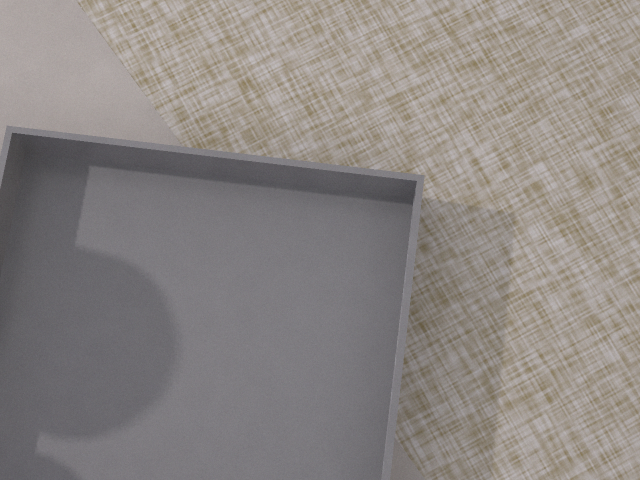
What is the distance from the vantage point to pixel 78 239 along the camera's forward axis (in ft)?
1.840

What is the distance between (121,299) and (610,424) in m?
0.215

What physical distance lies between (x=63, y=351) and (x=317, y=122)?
0.151m

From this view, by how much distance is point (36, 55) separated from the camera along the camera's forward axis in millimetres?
589

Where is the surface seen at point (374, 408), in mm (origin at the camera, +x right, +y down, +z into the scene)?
(23, 71, 538)

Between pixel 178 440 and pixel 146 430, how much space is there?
0.014 m

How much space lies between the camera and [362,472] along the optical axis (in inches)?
20.90

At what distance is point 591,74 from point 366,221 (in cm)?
12.5

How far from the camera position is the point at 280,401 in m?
0.540

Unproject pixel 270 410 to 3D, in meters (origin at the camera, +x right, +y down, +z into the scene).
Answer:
(-0.021, 0.072, 0.539)

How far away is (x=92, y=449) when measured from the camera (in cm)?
53.5

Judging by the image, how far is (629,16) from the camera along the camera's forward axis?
591mm

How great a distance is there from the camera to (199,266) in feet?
1.827

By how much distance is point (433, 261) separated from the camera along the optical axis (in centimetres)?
56.0

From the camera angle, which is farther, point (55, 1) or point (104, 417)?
point (55, 1)

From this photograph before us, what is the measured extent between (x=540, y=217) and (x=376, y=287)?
8.0 centimetres

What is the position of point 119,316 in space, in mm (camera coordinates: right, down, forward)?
(-86, 33, 551)

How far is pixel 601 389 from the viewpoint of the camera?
543 millimetres

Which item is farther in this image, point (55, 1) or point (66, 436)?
point (55, 1)
